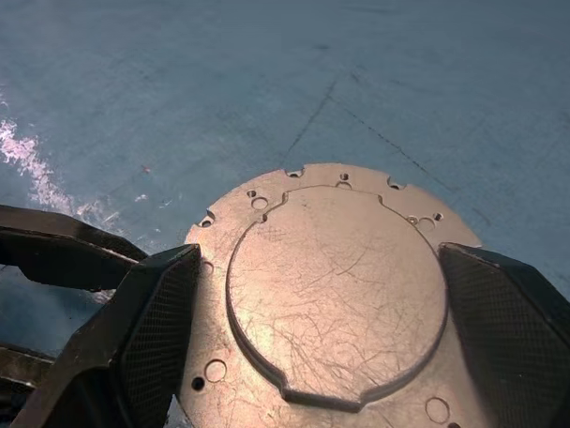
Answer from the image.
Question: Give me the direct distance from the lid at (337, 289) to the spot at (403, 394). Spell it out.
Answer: three centimetres

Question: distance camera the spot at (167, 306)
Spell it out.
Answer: eight centimetres

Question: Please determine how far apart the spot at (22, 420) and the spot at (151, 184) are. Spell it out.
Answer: twelve centimetres

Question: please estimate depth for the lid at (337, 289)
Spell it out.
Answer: nine centimetres

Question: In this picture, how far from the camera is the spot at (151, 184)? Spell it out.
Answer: sixteen centimetres

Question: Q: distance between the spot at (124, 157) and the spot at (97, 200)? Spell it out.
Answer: three centimetres

